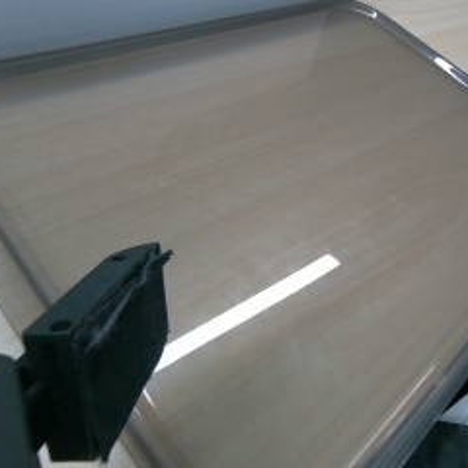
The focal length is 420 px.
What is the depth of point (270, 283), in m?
0.172
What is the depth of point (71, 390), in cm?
6.1
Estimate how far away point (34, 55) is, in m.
0.211
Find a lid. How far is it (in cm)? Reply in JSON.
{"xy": [262, 225], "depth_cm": 19.0}
